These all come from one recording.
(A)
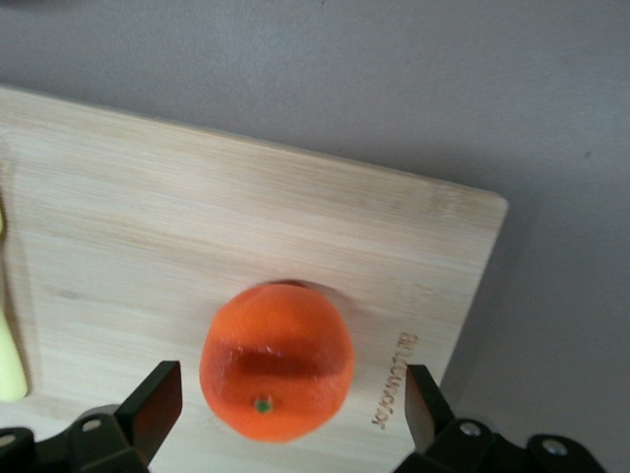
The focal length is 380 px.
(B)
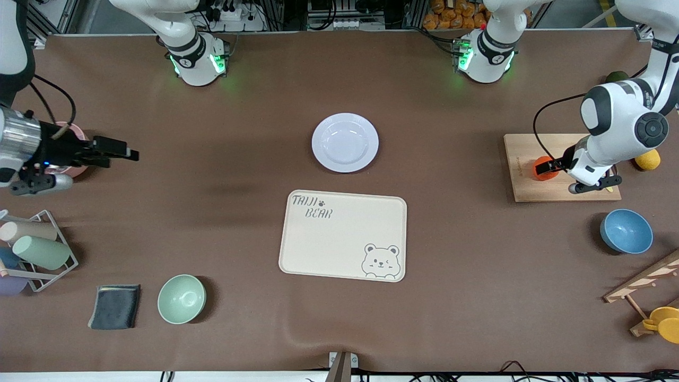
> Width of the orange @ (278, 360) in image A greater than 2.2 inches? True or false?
true
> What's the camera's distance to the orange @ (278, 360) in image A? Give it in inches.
6.4 inches
